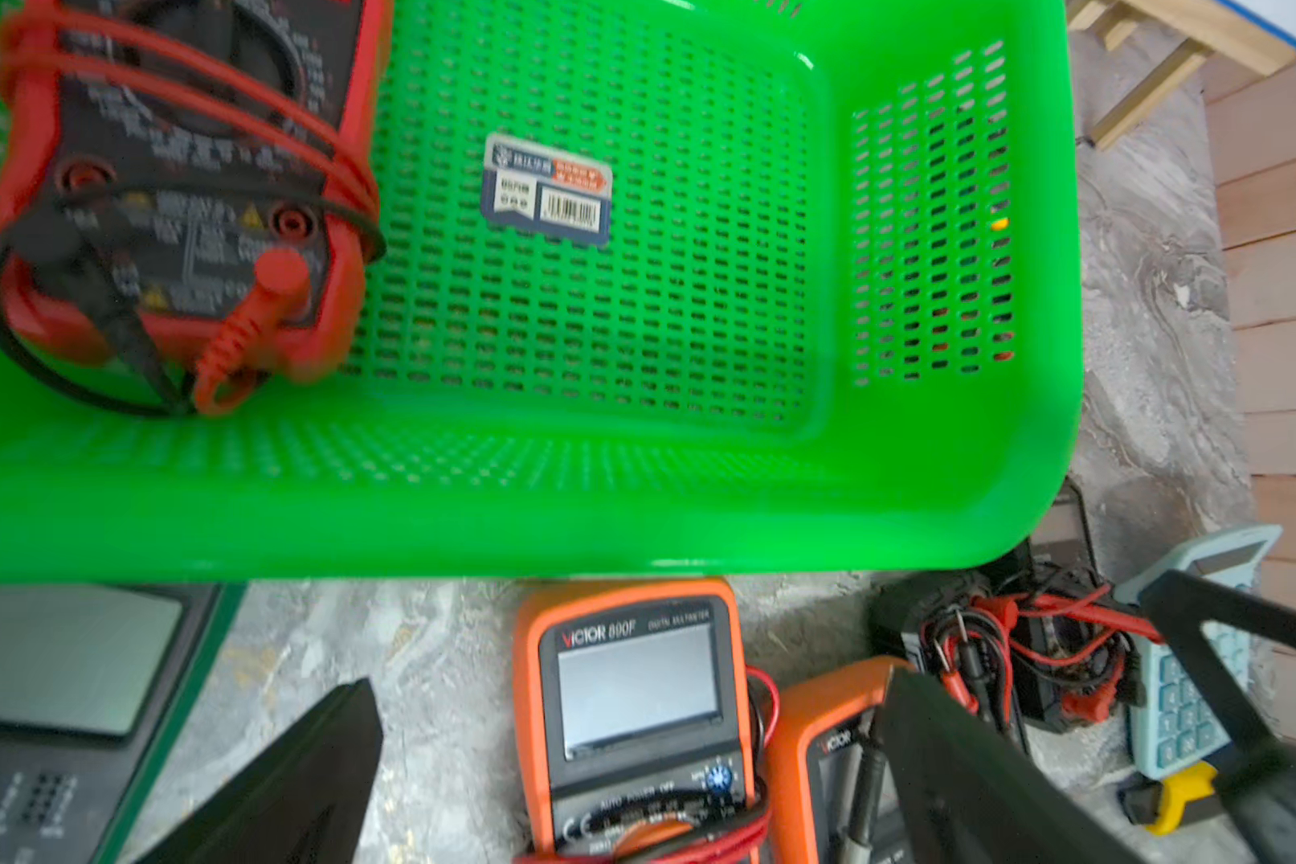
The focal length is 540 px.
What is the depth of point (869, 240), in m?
0.26
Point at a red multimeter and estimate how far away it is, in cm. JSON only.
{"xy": [191, 62], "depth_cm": 12.6}
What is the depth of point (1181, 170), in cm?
42.9
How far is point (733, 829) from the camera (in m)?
0.18
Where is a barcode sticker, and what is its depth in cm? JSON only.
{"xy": [534, 175], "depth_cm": 22.1}
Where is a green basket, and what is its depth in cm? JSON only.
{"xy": [786, 383], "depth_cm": 26.1}
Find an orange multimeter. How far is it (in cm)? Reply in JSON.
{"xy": [631, 668], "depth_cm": 18.3}
